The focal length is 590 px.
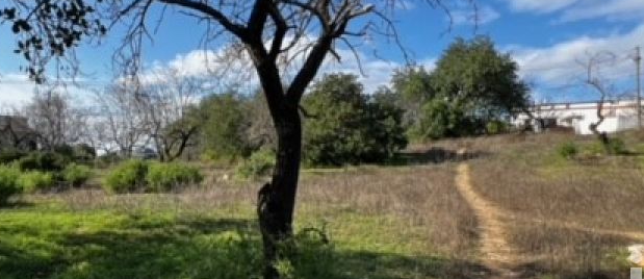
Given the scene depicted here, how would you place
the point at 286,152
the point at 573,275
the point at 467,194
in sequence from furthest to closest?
the point at 467,194 → the point at 573,275 → the point at 286,152

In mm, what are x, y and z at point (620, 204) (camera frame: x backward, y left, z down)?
(-10748, -5058, 1124)

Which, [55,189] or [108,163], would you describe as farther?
[108,163]

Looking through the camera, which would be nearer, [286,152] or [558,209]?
[286,152]

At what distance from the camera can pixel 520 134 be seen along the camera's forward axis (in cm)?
3285

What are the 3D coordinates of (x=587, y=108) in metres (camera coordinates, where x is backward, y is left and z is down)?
(-57.63, -24.10, -2.76)

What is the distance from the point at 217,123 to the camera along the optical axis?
97.0ft

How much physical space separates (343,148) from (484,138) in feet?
35.4

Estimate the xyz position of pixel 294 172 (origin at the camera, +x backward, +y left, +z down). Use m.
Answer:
(-4.97, 0.23, 0.28)

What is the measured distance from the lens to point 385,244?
26.4ft

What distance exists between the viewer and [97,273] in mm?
5293

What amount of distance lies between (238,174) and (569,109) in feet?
154

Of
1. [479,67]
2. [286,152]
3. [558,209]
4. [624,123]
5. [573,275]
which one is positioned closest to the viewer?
[286,152]

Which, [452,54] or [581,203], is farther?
[452,54]

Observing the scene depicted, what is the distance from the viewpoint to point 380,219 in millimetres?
10305

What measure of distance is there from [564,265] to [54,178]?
49.4ft

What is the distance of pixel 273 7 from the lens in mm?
4994

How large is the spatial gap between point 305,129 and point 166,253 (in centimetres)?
1871

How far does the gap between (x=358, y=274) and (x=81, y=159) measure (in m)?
27.9

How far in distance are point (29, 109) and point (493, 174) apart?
3134 cm

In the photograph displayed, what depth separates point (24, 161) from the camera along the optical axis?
67.7 ft

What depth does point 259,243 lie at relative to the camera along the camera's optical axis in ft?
16.4

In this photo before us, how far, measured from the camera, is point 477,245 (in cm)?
831
